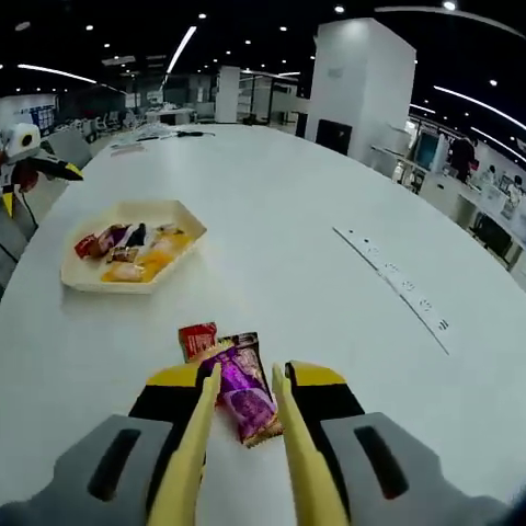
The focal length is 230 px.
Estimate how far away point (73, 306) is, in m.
0.216
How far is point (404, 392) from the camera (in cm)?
16.6
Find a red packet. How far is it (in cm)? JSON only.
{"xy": [196, 339], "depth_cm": 20.0}
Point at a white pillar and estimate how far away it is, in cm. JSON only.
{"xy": [227, 87], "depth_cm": 512.2}
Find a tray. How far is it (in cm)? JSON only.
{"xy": [81, 274], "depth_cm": 25.0}
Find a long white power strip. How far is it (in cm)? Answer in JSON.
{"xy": [368, 251], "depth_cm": 35.2}
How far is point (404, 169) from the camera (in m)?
2.606
